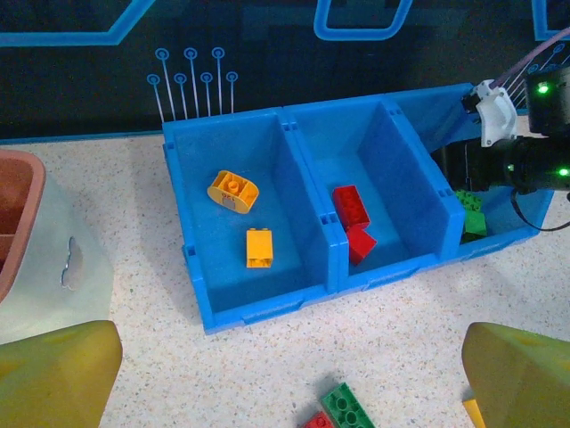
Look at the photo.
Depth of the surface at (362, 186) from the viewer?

about 540 mm

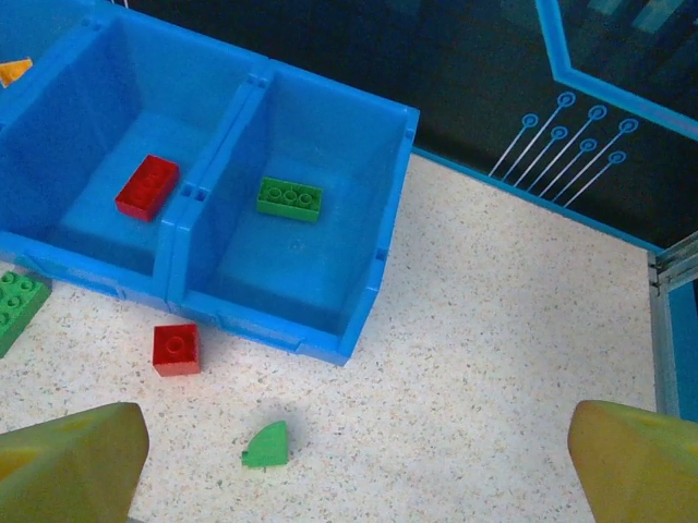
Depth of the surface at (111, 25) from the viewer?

about 383 mm

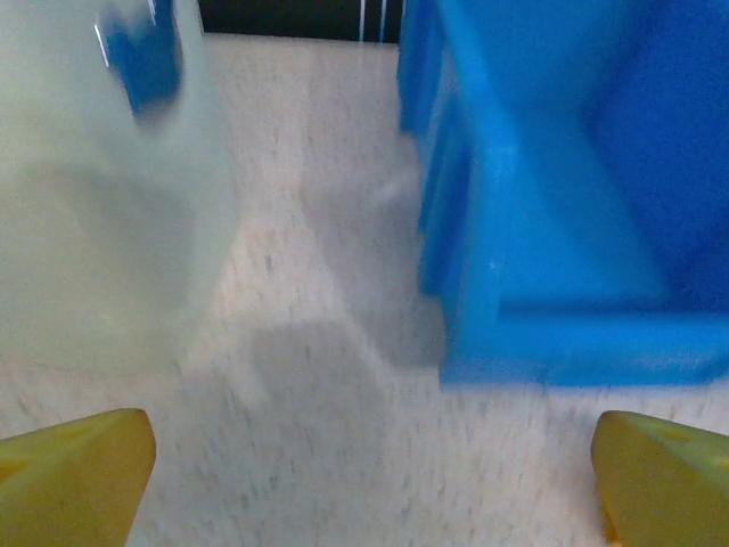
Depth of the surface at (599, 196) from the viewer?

about 281 mm

